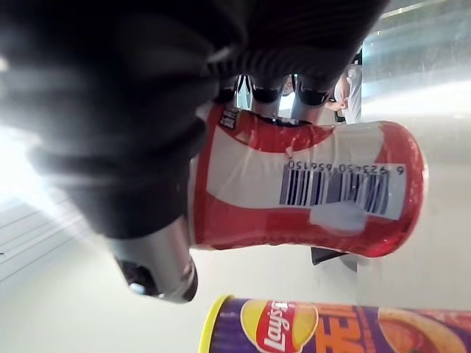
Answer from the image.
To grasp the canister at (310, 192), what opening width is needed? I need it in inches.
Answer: 2.0 inches.
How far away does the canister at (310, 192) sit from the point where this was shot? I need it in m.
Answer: 0.090 metres.
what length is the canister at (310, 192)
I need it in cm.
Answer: 8.4 centimetres.
